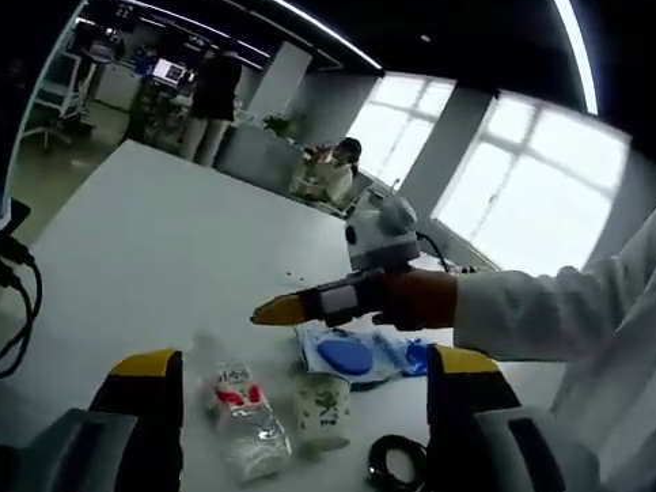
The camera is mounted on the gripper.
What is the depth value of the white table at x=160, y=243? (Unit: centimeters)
44.3 centimeters
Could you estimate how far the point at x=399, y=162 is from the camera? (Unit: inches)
143.2 inches
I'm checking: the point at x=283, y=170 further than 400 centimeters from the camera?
No
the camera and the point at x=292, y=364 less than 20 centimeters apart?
No
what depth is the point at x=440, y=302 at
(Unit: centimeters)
28.5 centimeters
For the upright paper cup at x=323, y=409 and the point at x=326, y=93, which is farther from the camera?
The point at x=326, y=93
